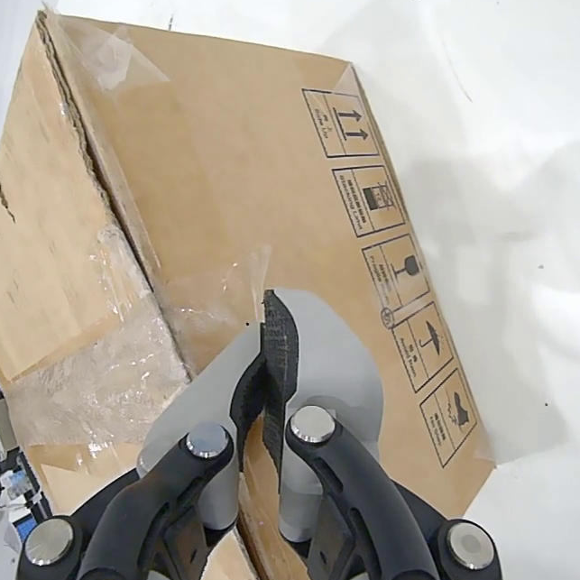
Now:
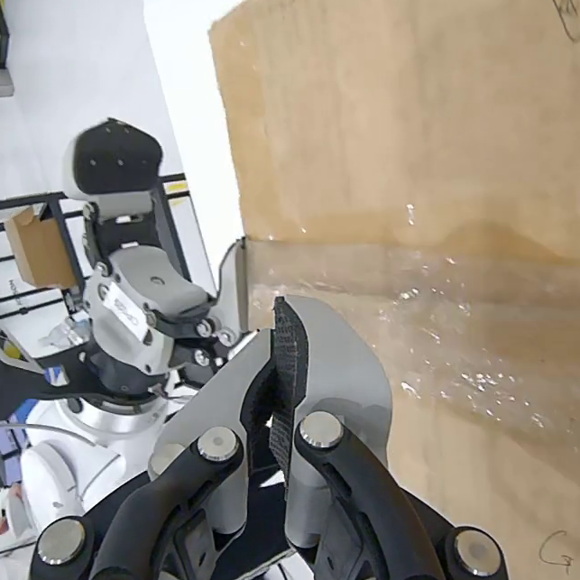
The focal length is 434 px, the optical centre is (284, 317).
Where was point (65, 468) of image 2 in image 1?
out of view
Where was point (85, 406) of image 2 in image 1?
out of view
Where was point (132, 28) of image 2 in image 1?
hidden
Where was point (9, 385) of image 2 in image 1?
out of view
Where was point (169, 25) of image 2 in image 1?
hidden
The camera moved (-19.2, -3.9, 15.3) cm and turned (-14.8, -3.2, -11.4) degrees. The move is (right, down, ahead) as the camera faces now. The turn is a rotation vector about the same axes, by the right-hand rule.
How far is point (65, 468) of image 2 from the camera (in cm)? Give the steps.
Match in image 1: out of view, so can't triangulate
Depth: about 31.8 cm
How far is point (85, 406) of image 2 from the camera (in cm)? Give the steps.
Match in image 1: out of view, so can't triangulate
Depth: about 29.0 cm
